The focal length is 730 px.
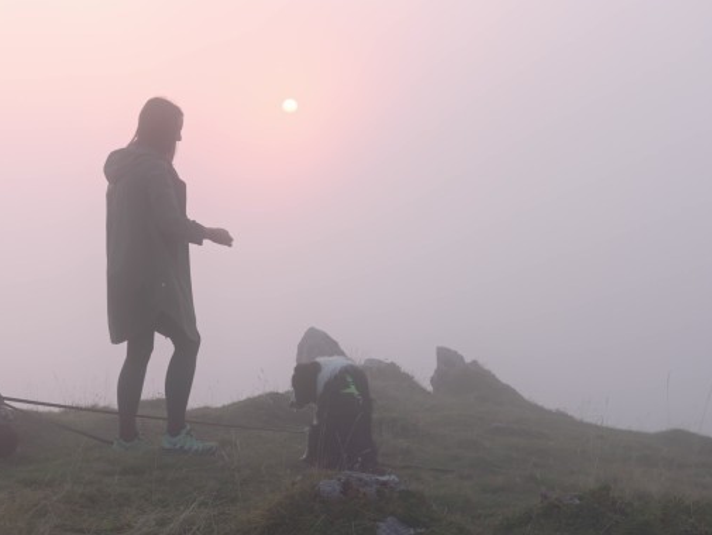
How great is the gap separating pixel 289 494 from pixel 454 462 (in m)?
3.78

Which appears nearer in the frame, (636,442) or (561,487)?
(561,487)

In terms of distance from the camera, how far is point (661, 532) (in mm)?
3290

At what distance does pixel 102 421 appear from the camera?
7876 millimetres

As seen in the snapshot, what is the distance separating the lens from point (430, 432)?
27.8 ft

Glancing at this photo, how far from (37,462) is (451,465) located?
3.56 m

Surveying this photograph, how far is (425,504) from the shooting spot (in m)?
3.55

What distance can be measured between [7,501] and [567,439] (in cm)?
745

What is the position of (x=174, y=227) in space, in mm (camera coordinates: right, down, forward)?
(-1361, -295, 5404)

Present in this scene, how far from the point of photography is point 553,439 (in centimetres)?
929

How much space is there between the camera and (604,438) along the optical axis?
10.3 metres

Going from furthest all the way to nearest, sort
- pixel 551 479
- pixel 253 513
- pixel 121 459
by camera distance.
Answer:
pixel 551 479, pixel 121 459, pixel 253 513

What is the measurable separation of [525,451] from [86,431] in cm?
461

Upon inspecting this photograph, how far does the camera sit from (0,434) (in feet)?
18.0

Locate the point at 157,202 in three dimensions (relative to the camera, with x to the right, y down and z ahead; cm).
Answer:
(-149, -48, 540)

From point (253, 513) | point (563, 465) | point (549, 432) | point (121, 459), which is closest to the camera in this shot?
point (253, 513)

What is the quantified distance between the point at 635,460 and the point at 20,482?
6510 mm

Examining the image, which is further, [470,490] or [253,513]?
[470,490]

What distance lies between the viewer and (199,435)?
23.5 feet

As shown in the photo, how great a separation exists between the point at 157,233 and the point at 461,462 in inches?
140

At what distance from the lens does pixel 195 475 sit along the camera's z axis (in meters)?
4.75

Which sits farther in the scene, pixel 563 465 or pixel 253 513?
pixel 563 465

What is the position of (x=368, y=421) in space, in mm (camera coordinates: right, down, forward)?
(106, 1304, 6171)
